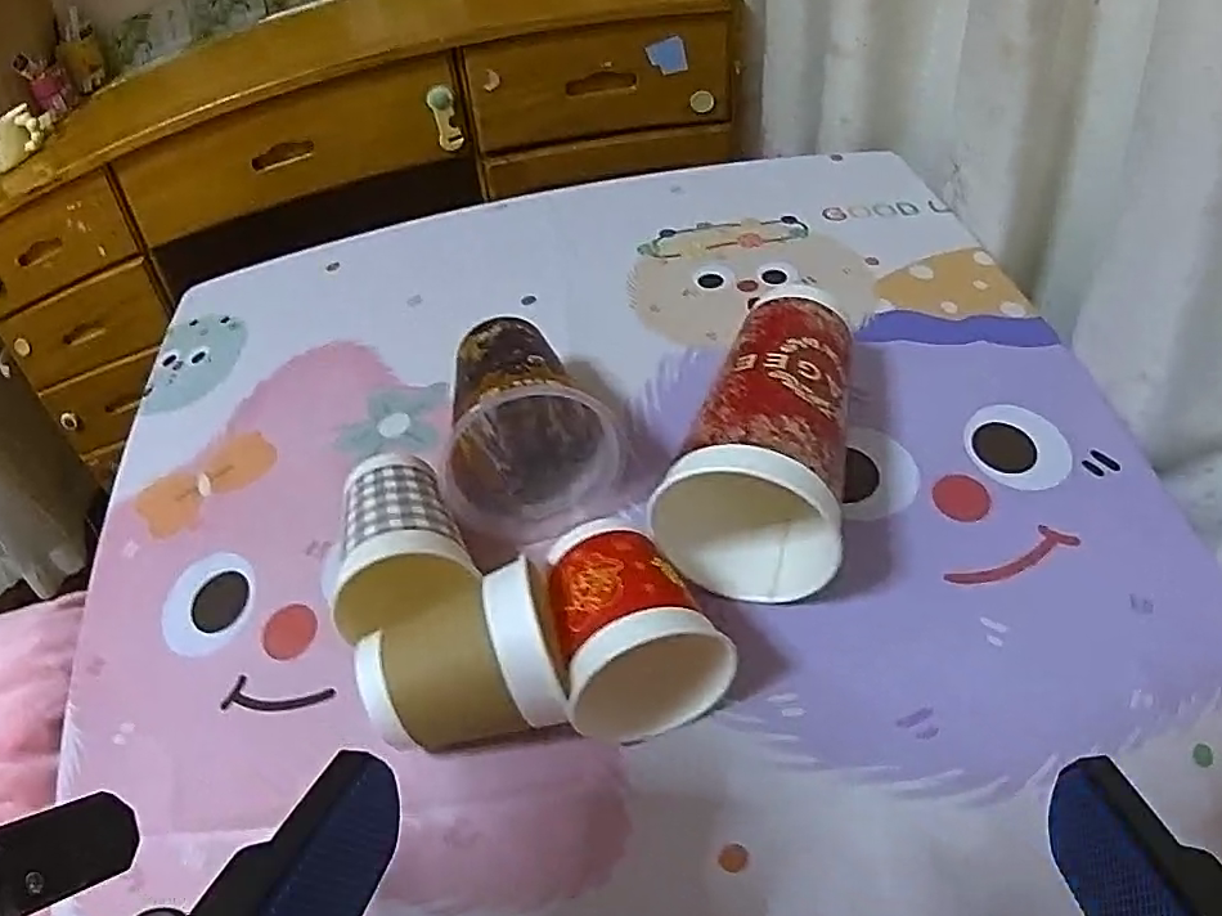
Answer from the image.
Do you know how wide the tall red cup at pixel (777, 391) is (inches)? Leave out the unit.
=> 3.0
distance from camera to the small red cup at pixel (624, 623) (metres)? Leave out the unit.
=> 0.308
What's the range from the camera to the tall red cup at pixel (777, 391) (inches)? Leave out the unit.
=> 14.4
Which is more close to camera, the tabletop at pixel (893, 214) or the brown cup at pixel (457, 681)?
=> brown cup
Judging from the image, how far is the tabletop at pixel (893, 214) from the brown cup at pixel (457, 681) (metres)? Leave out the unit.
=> 0.513
